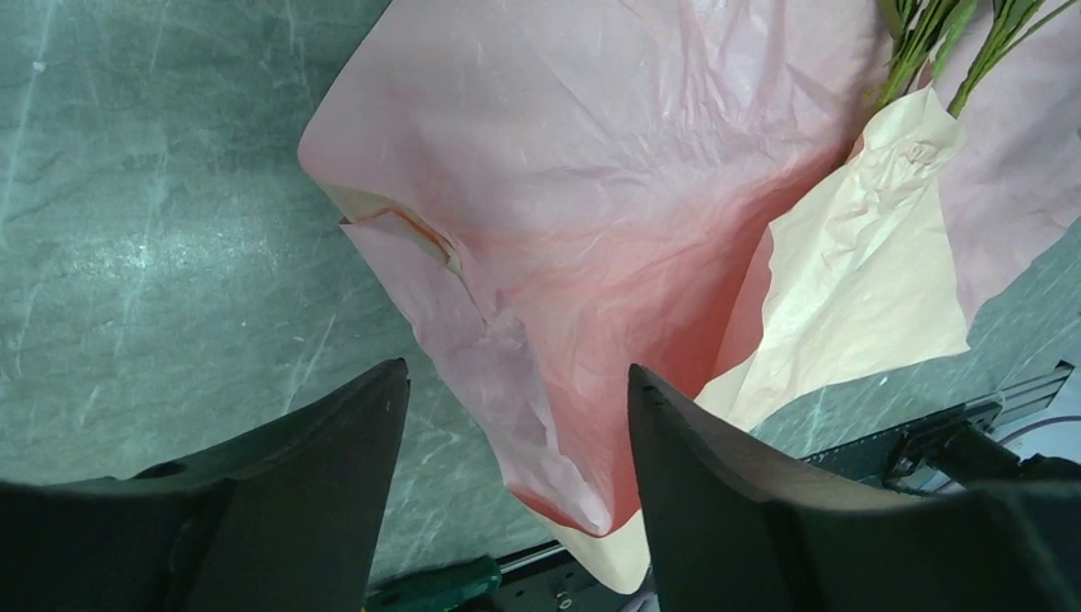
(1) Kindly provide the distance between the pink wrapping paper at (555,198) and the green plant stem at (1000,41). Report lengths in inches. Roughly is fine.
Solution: 10 inches
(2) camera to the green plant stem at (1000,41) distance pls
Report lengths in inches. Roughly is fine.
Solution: 12 inches
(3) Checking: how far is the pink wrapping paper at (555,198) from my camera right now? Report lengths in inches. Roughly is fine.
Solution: 10 inches
